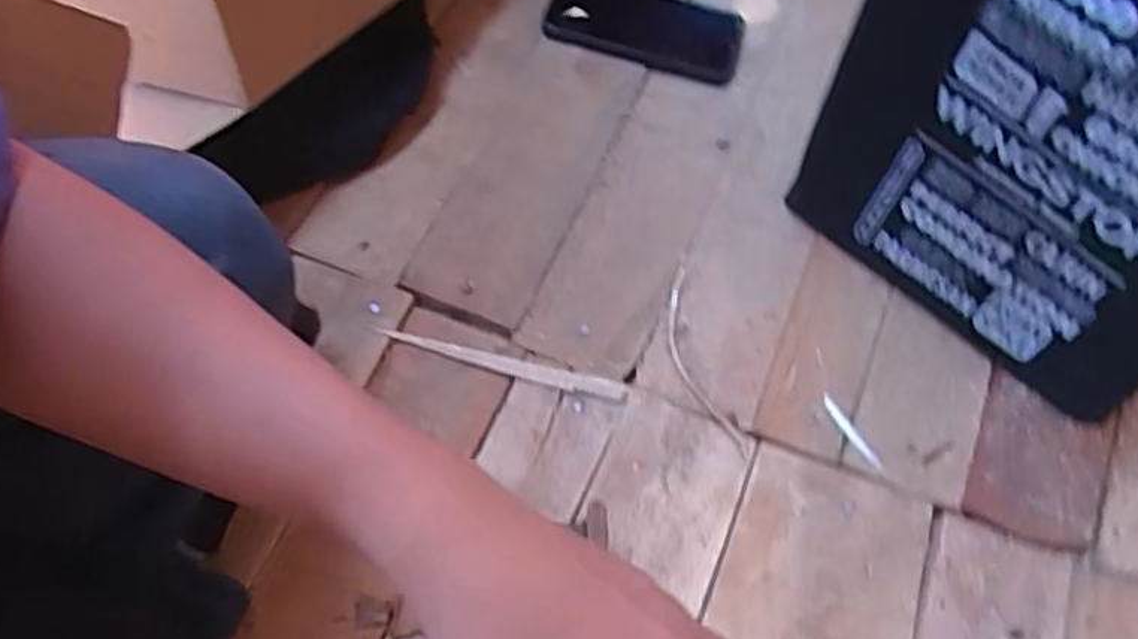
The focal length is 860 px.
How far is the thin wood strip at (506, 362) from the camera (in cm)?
57.8
